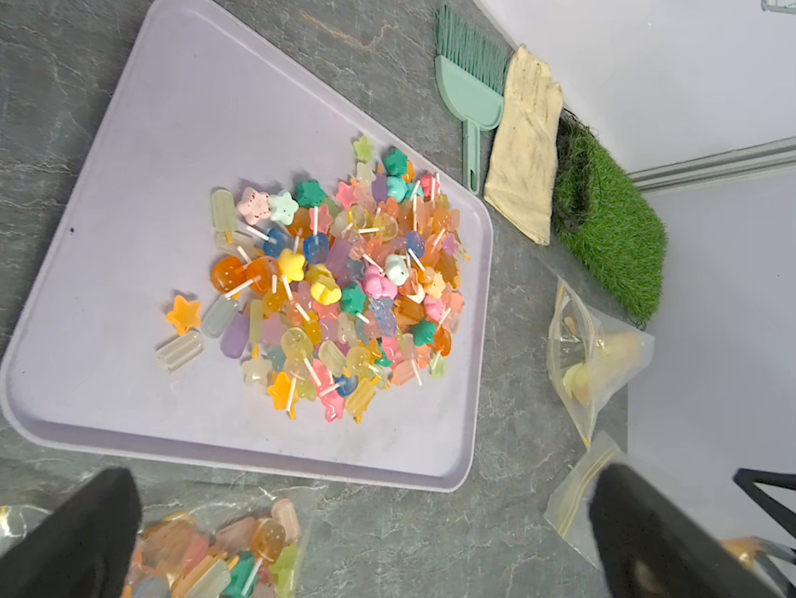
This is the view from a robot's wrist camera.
the lilac tray located at (221,116) gripper-relative location: Left: 9.1 cm, up: 0.8 cm, forward: 26.0 cm.
